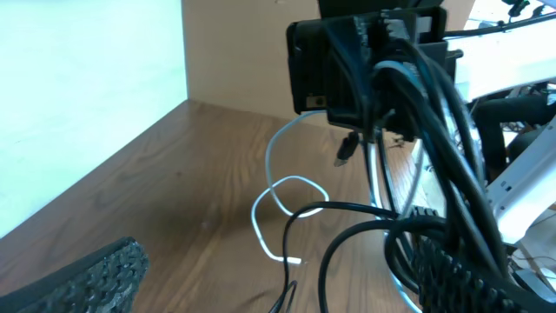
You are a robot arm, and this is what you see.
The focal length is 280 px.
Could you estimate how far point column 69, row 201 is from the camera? I'd estimate 56.3 cm.
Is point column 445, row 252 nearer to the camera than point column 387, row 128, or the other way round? Point column 445, row 252, by the look of it.
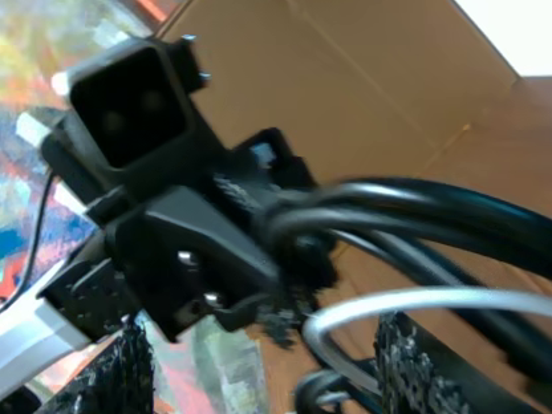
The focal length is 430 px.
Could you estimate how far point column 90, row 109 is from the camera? I'd estimate 15.8 cm.
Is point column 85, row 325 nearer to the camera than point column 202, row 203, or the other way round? Point column 202, row 203, by the look of it.
